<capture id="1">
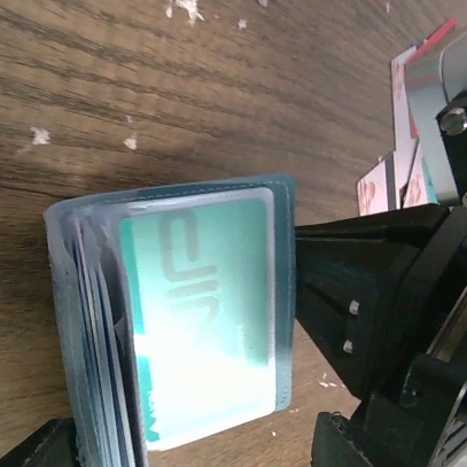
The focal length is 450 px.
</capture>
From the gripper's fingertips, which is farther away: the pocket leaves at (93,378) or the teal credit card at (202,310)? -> teal credit card
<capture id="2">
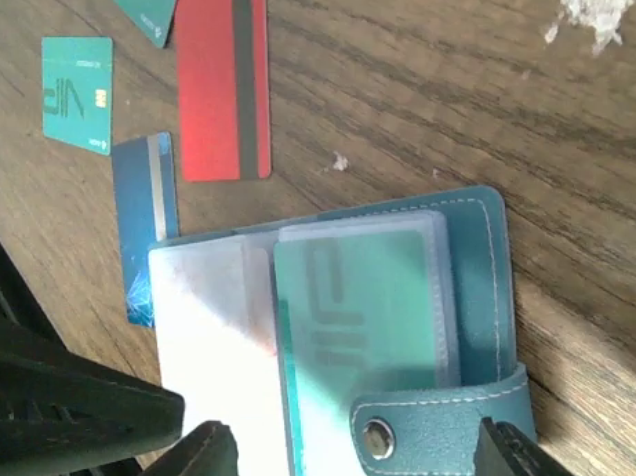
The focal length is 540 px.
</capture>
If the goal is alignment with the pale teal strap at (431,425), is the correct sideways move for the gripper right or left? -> right
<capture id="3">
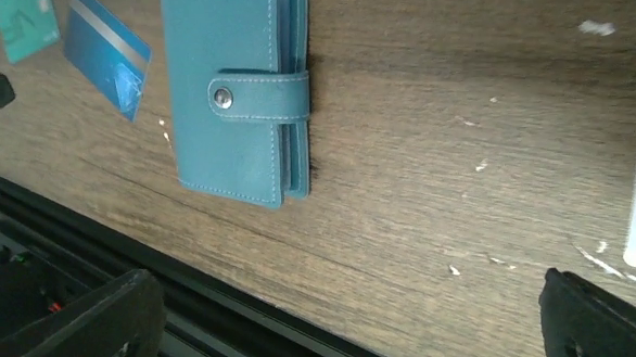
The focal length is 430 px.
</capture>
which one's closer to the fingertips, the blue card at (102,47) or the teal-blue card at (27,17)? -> blue card
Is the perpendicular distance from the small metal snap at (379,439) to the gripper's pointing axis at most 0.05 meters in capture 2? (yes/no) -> yes
